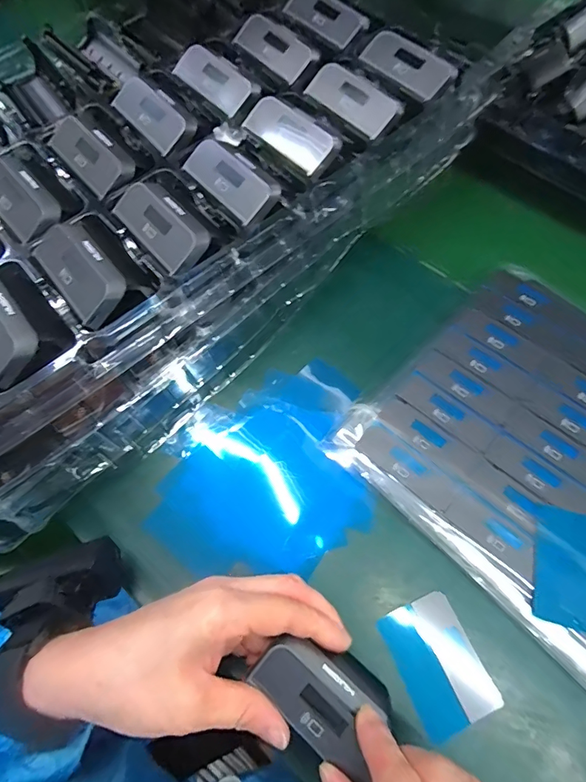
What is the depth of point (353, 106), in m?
0.310
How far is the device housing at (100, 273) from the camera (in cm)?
25.9
